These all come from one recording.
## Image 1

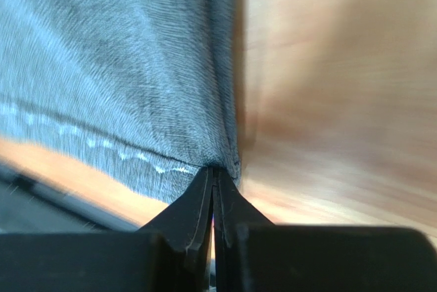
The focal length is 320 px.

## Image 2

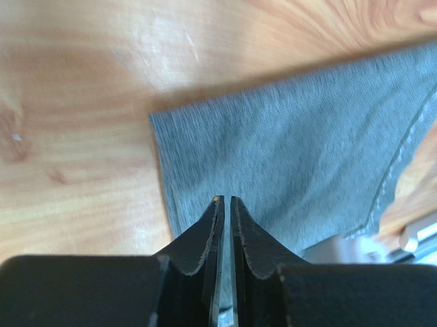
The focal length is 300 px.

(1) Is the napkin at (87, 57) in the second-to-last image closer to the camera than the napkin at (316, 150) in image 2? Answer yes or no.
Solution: yes
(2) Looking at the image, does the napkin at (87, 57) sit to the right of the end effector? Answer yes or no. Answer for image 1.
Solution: no
